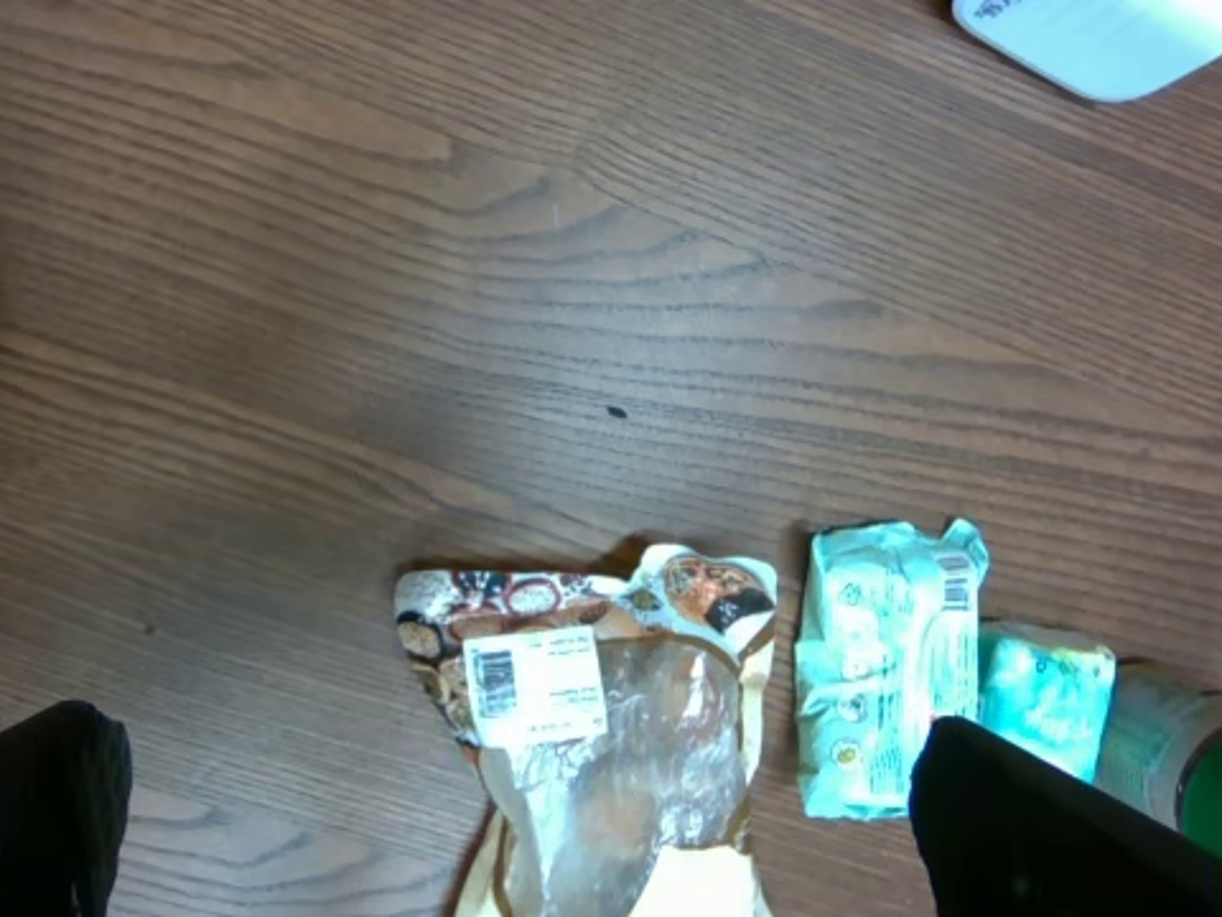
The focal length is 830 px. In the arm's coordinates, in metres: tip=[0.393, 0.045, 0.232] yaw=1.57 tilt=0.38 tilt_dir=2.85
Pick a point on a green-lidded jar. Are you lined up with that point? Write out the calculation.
Green-lidded jar: pixel (1210, 762)
Going straight down, the gripper lands at: (446, 488)
Error right in the picture ~ 0.280 m
Error up in the picture ~ -0.095 m
Picture right, in the arm's axes = (cos(yaw), sin(yaw)) = (cos(1.57), sin(1.57)) = (0.001, 1.000)
Picture up, in the arm's axes = (-sin(yaw), cos(yaw)) = (-1.000, 0.001)
Move = error right * picture right + error up * picture up = 0.280 * (0.001, 1.000) + (-0.095) * (-1.000, 0.001) = (0.095, 0.280) m
New position = tip + move = (0.393, 0.045) + (0.095, 0.280) = (0.488, 0.325) m
Distance to move = sqrt(0.095**2 + 0.280**2) = 0.296 m
Lined up (within 0.02 m)? 0.296 >= 0.02, so no
